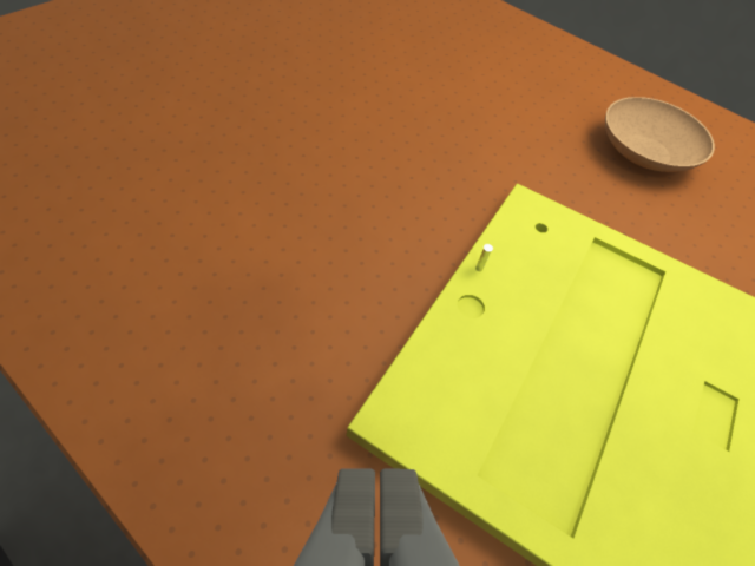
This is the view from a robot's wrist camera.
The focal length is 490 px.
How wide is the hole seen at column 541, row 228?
0.9 centimeters.
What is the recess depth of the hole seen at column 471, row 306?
0.3 centimeters.
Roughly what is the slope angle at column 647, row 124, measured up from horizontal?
35 deg.
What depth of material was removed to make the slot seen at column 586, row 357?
0.5 centimeters.
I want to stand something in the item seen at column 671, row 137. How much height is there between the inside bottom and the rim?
2.0 centimeters.
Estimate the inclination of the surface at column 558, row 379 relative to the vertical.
90 deg.
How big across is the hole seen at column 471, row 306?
1.6 centimeters.
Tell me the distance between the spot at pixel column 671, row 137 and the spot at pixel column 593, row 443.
28.3 centimeters.
